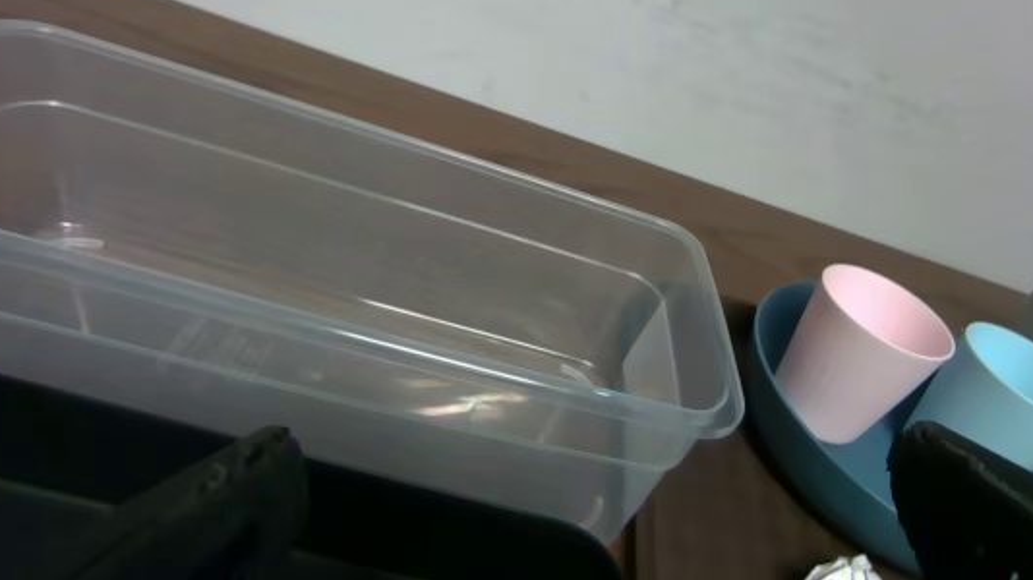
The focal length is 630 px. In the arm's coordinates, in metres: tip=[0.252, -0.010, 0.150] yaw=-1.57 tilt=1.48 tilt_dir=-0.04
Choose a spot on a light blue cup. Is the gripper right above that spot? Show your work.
Light blue cup: at (1008, 397)
Where the gripper would land: below the image
Error right in the image: about 0.254 m
Error up in the image: about 0.162 m
Image right, in the arm's axes = (cos(yaw), sin(yaw)) = (cos(-1.57), sin(-1.57)) = (0.001, -1.000)
Image up, in the arm's axes = (-sin(yaw), cos(yaw)) = (1.000, 0.001)
Move = error right * image right + error up * image up = 0.254 * (0.001, -1.000) + 0.162 * (1.000, 0.001) = (0.162, -0.254) m
New position = tip + move = (0.252, -0.010) + (0.162, -0.254) = (0.414, -0.264) m
Length of the move = sqrt(0.162^2 + (-0.254)^2) = 0.301 m
Lined up (within 0.02 m)? 0.301 >= 0.02, so no
